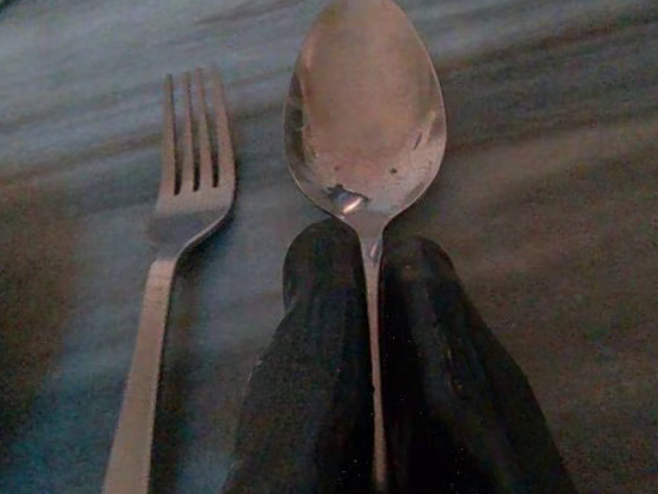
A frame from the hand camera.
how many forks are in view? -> one fork
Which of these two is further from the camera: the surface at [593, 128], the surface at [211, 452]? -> Of the surface at [593, 128] and the surface at [211, 452], the one sitting further away is the surface at [593, 128].
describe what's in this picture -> A dim close-up of a metal fork and a metal spoon on a streaky grey-brown surface, with two dark gripper fingers on either side of the spoon's handle.
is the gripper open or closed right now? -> nearly closed
